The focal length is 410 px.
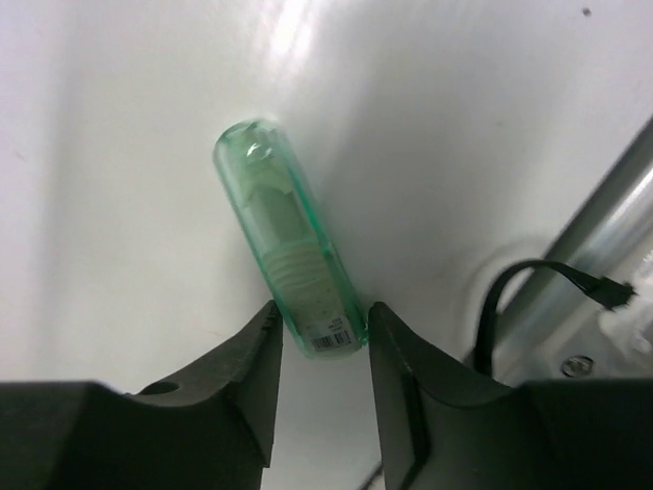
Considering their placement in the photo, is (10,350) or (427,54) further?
(10,350)

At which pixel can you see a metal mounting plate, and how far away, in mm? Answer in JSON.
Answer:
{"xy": [545, 354], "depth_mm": 137}

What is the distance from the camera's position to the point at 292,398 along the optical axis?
16.5 cm

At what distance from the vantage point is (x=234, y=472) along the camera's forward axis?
7.0 centimetres

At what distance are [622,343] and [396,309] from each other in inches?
2.60

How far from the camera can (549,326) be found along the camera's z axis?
5.26 inches

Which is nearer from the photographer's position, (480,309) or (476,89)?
(476,89)

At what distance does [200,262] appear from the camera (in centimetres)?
13.9

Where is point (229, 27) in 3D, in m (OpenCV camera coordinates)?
(-0.025, -0.056, 0.106)

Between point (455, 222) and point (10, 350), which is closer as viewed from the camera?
point (455, 222)

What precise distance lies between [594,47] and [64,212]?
16.1 cm

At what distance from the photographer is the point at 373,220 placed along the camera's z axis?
0.128m

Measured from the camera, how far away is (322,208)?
12.7cm

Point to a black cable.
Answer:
(489, 316)

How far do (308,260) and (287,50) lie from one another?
0.059 metres

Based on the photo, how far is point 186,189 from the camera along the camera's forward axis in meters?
0.127

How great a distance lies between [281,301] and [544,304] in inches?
3.39

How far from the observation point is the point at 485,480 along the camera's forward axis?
0.159 ft

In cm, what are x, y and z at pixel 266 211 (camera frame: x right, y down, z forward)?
(-1.8, -1.0, 12.1)
